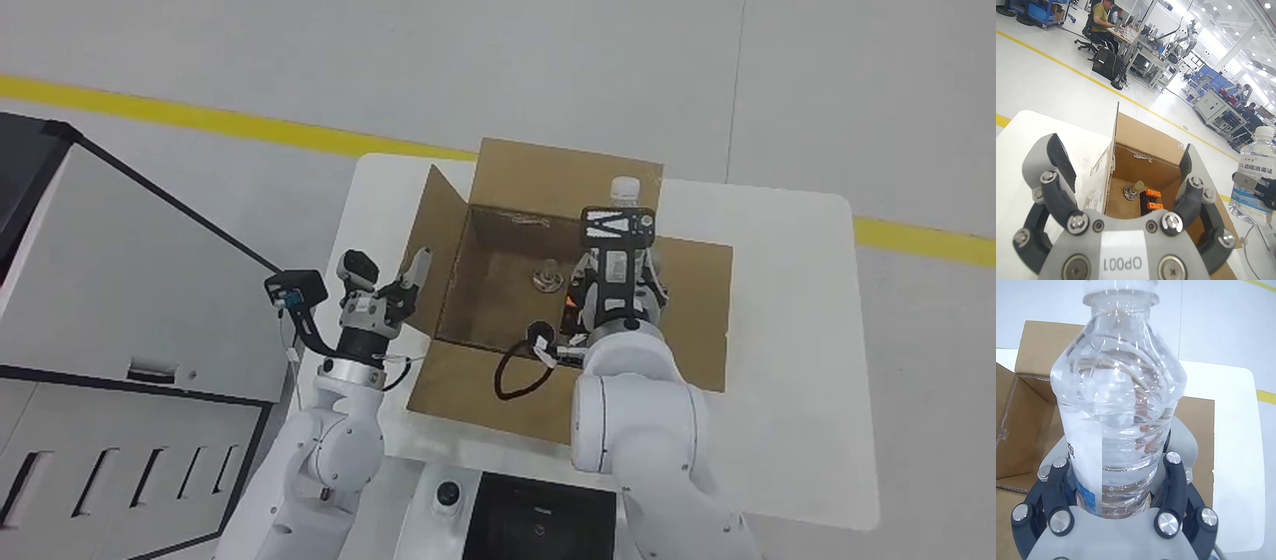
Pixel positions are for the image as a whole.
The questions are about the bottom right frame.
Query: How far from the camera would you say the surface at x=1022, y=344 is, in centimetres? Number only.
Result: 27.2
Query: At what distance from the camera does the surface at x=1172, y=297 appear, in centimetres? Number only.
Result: 142.5
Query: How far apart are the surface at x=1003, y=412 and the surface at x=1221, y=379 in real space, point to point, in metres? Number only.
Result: 0.637
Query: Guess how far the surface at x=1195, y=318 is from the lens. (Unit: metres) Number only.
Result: 1.396
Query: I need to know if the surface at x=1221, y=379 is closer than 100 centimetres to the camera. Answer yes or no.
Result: Yes.
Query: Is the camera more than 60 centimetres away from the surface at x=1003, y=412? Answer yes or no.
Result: No.
